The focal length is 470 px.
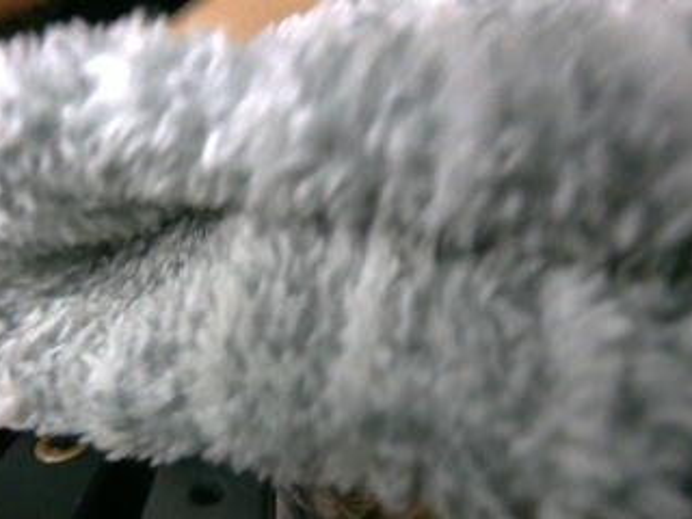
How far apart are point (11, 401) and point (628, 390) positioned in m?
0.086

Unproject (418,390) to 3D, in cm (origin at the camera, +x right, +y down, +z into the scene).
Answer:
(1.0, 1.7, 6.4)

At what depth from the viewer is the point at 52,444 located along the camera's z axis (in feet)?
0.224

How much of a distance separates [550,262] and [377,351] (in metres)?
0.026

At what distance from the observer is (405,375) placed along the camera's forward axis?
0.064m

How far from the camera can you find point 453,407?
6.4 centimetres

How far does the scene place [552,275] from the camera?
6.6 cm

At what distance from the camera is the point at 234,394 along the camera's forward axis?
66 mm

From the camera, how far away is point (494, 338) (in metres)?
0.064

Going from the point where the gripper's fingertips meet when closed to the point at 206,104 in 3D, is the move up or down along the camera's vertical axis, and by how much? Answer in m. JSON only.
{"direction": "up", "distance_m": 0.029}

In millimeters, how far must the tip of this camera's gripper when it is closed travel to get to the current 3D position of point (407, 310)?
50

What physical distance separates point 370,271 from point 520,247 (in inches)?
0.79

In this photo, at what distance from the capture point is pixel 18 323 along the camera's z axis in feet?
0.229

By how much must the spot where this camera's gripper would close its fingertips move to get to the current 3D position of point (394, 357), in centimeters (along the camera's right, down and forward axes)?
(0.8, 0.7, -4.9)

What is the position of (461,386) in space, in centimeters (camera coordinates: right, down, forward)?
(1.5, 1.7, 6.4)

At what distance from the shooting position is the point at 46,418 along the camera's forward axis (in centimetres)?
6.8

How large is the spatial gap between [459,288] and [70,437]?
0.062 m

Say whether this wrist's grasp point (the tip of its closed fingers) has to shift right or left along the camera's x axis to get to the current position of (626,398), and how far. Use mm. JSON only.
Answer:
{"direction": "right", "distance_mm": 36}

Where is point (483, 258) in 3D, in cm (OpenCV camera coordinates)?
(1.8, 0.0, 6.5)

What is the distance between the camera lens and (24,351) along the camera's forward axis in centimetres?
6.8
